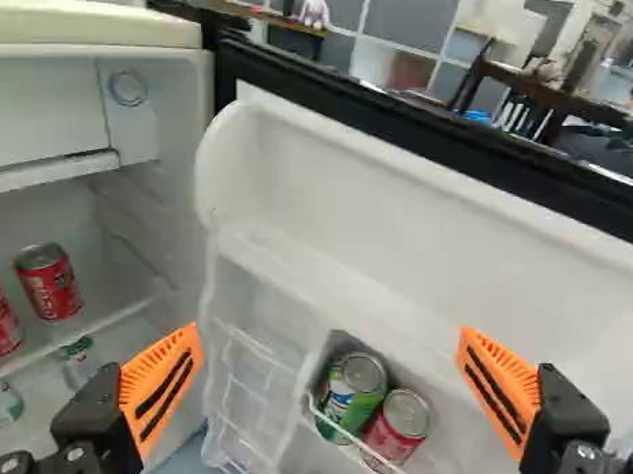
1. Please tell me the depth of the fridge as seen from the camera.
about 315 millimetres
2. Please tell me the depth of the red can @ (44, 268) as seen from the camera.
about 416 millimetres
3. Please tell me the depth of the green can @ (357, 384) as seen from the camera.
about 350 millimetres
